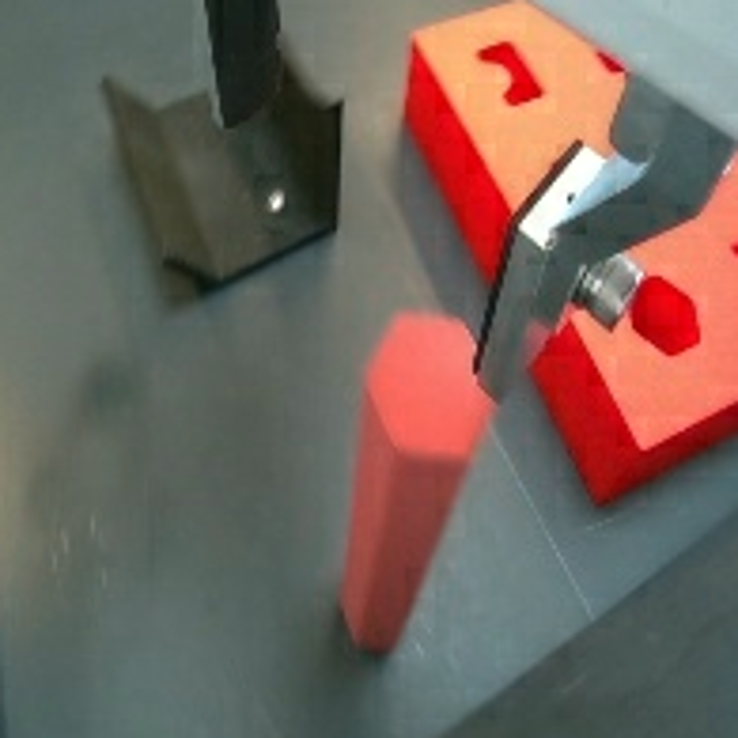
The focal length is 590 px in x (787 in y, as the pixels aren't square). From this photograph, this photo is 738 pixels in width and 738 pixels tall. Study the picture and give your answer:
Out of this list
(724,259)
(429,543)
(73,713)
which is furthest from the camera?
(724,259)

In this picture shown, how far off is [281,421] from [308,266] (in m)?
0.077

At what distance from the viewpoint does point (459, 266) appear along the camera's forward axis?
35.2cm

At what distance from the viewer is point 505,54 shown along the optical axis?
0.364 metres

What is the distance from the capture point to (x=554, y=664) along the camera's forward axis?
0.843ft

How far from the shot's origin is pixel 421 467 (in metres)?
0.142

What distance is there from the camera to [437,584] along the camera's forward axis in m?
0.279

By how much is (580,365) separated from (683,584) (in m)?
0.082

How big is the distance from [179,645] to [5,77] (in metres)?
0.326

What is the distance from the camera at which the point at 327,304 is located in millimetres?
335

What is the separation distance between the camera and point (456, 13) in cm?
45.0

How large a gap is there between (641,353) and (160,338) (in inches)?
9.53

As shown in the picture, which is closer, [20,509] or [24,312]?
[20,509]

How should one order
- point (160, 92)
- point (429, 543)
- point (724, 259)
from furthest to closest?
point (160, 92) → point (724, 259) → point (429, 543)

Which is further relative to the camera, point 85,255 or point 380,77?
point 380,77

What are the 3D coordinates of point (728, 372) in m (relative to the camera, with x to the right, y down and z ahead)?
(0.163, 0.001, 0.276)

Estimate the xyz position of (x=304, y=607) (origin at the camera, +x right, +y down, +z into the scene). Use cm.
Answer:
(-2.9, 8.1, 27.0)

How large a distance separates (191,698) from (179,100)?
278mm

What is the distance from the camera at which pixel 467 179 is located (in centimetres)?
34.0

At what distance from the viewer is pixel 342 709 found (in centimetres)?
25.5

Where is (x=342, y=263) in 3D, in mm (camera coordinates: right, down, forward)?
(-16, -47, 347)

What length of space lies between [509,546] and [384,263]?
0.455 feet
